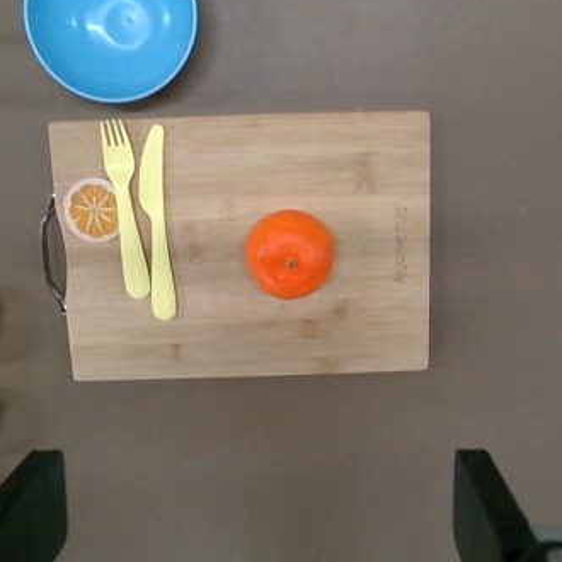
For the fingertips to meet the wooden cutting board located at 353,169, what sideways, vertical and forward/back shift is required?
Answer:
The move is 5.3 centimeters right, 6.5 centimeters up and 42.2 centimeters forward.
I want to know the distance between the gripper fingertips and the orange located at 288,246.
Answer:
I'd put it at 37.2 centimeters.
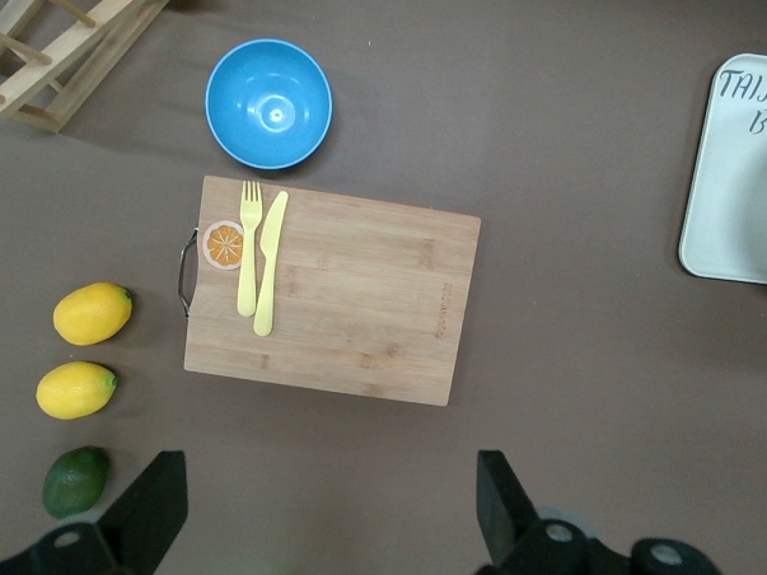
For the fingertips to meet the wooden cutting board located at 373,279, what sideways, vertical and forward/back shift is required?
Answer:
The move is 2.1 centimeters right, 1.9 centimeters up and 43.2 centimeters forward.
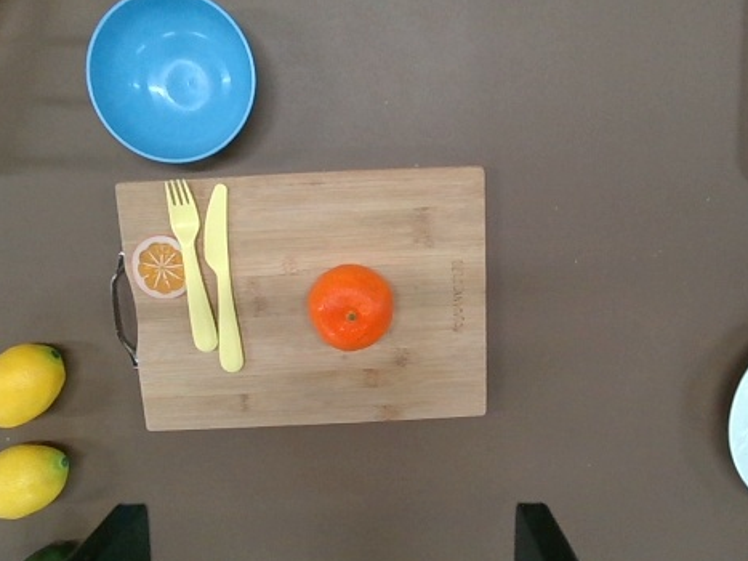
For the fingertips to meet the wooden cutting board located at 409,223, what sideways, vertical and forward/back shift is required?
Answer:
The move is 4.2 centimeters right, 8.0 centimeters up and 40.8 centimeters forward.
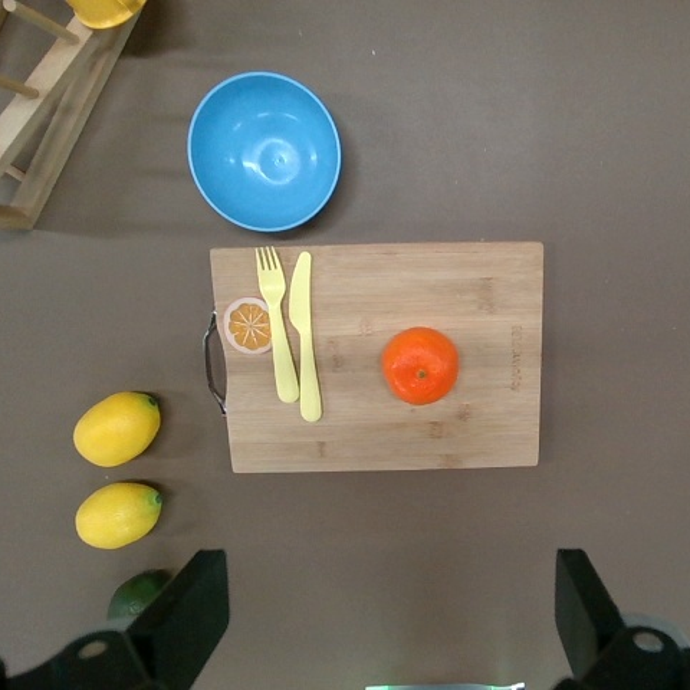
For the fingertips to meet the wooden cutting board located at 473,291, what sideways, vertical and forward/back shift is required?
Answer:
The move is 5.5 centimeters right, 8.7 centimeters up and 40.6 centimeters forward.
